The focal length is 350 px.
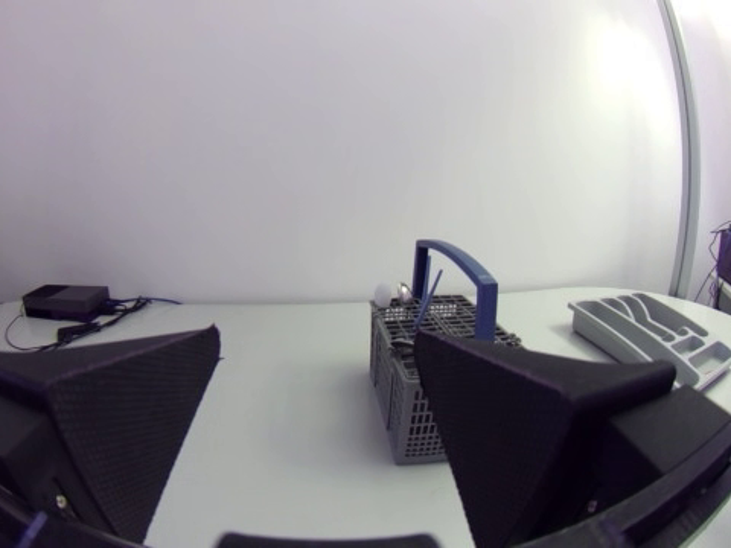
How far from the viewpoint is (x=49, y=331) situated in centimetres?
52.2

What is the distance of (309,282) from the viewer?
80.8 cm

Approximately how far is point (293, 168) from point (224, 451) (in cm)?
59.1

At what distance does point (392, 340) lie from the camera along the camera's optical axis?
37.6cm

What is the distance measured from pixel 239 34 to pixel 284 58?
129 mm

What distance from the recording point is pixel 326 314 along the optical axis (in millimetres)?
750

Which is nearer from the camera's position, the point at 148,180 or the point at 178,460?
the point at 178,460

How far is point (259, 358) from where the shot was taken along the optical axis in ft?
1.815

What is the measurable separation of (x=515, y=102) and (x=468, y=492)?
934 millimetres

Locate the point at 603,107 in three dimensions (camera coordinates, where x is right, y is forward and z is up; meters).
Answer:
(0.781, 0.812, 0.501)

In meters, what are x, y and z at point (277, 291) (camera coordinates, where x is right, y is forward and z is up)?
(-0.207, 0.801, -0.043)

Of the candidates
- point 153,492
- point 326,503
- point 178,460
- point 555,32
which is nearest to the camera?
point 153,492

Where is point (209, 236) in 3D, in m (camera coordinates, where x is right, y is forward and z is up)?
(-0.360, 0.738, 0.084)

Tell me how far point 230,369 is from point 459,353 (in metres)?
0.509

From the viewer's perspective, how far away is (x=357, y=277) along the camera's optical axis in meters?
0.823

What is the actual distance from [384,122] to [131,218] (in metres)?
0.650

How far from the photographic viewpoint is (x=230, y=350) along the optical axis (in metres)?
0.570

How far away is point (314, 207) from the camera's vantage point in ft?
2.495

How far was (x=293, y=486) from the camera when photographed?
299 mm

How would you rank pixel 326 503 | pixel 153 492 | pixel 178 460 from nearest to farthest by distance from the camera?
pixel 153 492
pixel 326 503
pixel 178 460

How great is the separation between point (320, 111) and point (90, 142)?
0.595m

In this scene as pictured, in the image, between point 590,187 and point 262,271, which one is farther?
point 590,187

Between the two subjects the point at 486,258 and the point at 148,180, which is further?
the point at 486,258
